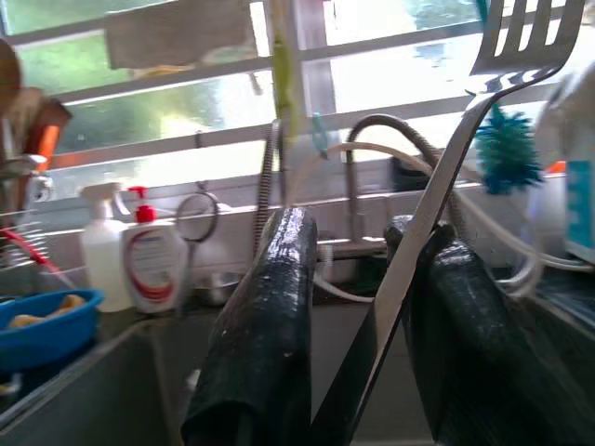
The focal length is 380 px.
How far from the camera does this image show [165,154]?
619 millimetres

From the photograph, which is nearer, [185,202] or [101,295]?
[101,295]

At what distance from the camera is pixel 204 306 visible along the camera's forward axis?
0.546 metres

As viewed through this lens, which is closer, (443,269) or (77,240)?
(443,269)

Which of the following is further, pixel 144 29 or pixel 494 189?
pixel 144 29

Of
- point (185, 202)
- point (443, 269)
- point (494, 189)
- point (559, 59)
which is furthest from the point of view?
point (185, 202)

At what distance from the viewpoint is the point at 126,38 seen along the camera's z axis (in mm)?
594

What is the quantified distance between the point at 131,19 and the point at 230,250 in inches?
15.80

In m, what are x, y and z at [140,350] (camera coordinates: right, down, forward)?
(-0.224, 0.190, 0.519)

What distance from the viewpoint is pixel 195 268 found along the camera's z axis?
572 millimetres

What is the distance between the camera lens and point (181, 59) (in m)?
0.587

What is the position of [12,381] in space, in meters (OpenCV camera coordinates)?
(-0.294, 0.169, 0.375)

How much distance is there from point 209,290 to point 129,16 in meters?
0.452

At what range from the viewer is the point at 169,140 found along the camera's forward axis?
0.610 metres

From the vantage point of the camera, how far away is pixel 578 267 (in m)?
0.444

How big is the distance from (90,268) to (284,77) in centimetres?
41.9

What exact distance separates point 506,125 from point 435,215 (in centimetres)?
37.1

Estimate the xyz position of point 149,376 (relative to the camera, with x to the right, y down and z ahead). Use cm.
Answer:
(-21.7, 23.1, 52.8)

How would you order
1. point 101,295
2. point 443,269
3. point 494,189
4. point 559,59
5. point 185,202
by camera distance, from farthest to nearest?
point 185,202
point 101,295
point 494,189
point 559,59
point 443,269

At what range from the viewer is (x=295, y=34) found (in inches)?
22.01

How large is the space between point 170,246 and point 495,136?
1.472 feet

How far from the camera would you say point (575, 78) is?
404mm
